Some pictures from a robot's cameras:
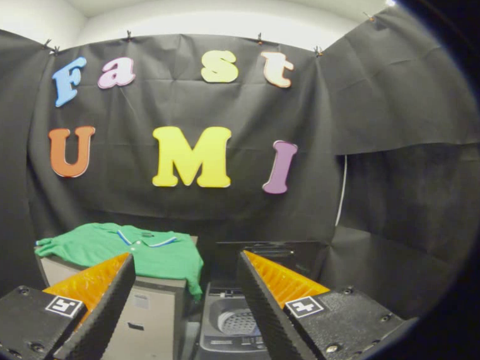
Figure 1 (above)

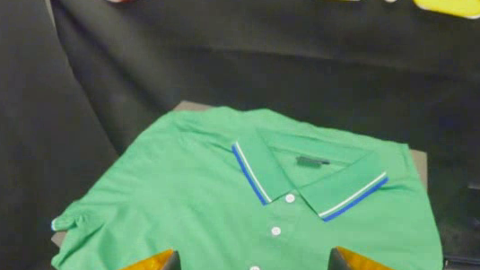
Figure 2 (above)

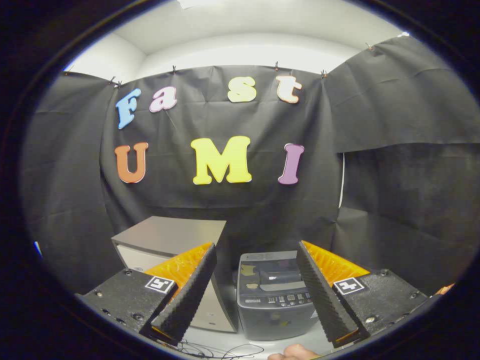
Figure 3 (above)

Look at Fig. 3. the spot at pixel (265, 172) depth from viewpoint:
757 millimeters
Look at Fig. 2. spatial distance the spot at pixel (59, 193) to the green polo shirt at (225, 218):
939 millimeters
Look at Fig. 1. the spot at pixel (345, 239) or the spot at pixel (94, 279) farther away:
the spot at pixel (345, 239)
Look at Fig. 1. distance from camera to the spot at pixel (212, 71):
899 millimeters
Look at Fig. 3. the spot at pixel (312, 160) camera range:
754 millimeters
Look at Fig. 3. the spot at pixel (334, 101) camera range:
672 millimeters
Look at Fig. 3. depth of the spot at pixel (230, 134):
738 millimeters
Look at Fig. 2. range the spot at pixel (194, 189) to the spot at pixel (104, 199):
101 millimeters
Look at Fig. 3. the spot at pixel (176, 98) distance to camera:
713 millimeters
